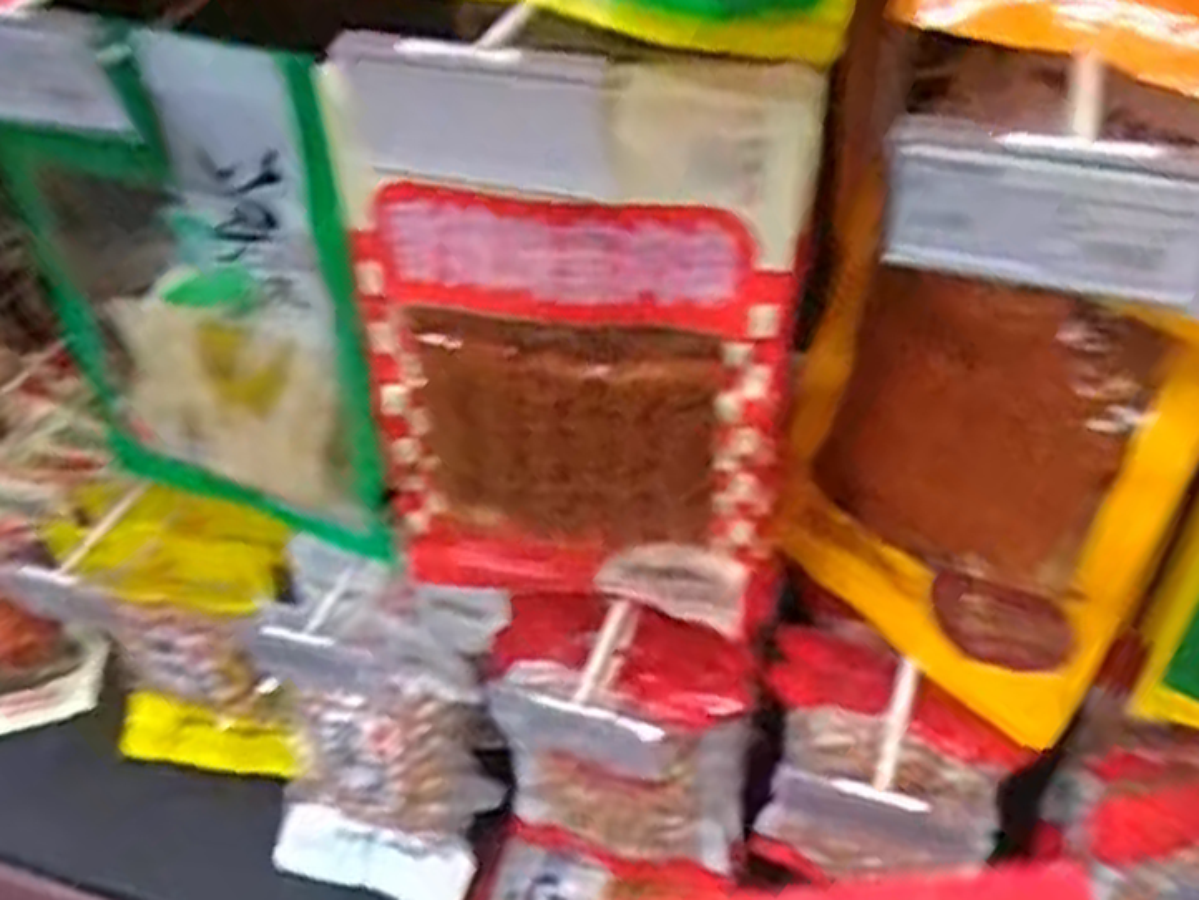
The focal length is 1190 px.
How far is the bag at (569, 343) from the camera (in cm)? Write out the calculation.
Edges: (569, 57), (569, 590)
Actual span ≈ 21.1 cm
Apparent span = 590 − 57 = 533 px
Distance from the camera = focal length × actual span / apparent span = 1190 × 21.1 / 533 = 47.1 cm
